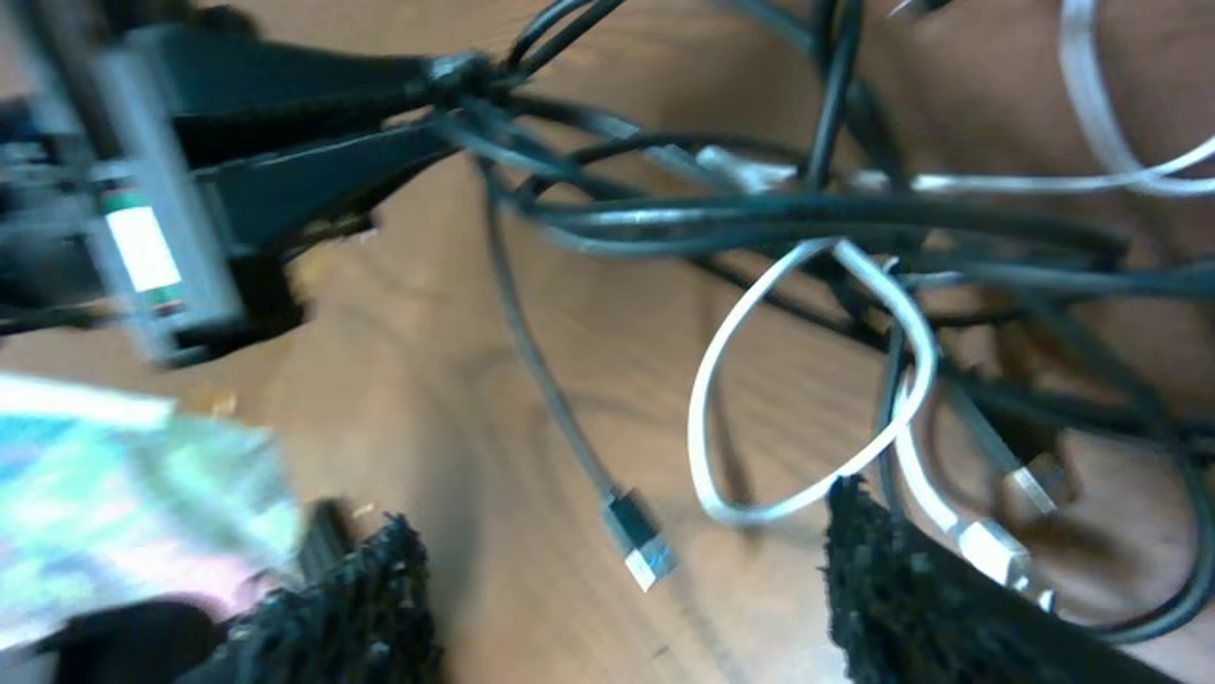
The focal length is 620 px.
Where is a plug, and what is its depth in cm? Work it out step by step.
Location: (627, 515)
Opposite edges: (617, 496), (659, 579)
Size in the image = sqrt((659 - 617)^2 + (579 - 496)^2) = 93 px
Real size: about 3.9 cm
Distance from the camera = focal length * real size / size in the image = 620 * 3.9 / 93 = 26.0 cm
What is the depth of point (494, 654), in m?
0.320
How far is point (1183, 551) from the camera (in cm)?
14.0
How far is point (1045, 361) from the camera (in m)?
0.169
